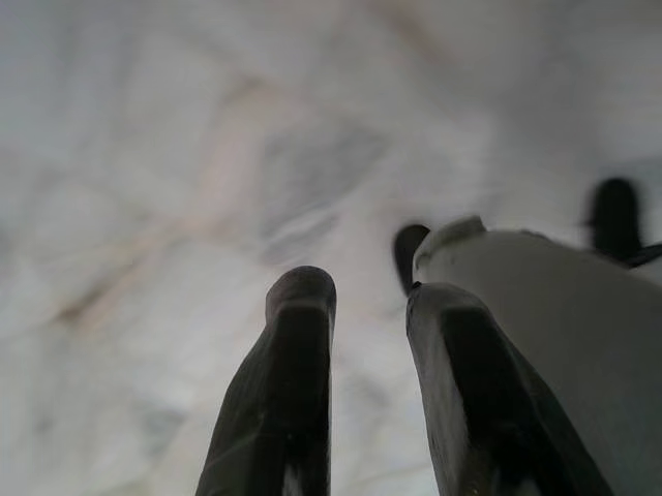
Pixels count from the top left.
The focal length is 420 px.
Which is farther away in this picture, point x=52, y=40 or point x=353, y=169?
Point x=52, y=40
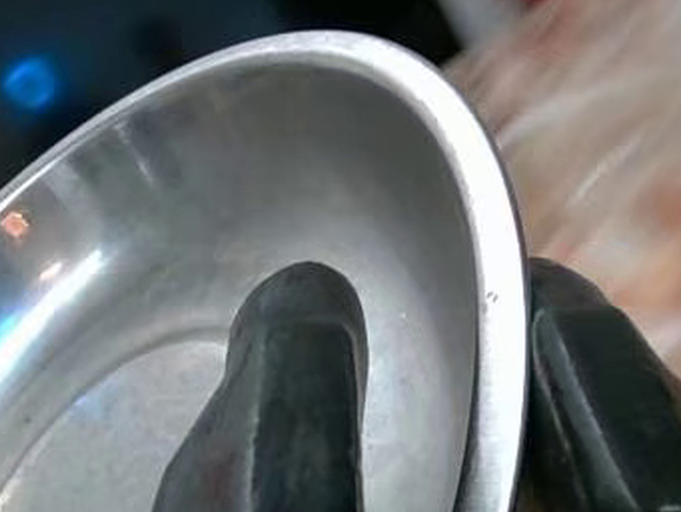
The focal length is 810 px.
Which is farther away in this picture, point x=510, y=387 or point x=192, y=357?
Point x=192, y=357
